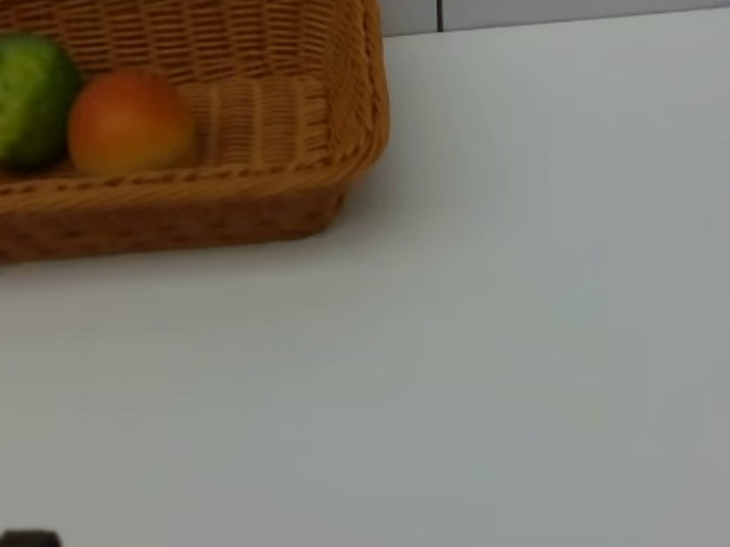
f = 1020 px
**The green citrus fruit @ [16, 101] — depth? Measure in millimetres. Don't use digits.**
five hundred twelve millimetres

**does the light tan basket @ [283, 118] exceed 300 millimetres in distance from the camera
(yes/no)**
yes

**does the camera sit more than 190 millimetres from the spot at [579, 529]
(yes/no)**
yes

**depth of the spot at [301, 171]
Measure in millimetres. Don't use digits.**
four hundred sixty-four millimetres

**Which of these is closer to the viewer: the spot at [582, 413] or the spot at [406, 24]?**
the spot at [582, 413]

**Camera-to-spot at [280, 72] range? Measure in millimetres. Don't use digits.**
six hundred millimetres

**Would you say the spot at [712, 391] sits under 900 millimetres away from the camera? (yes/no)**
yes

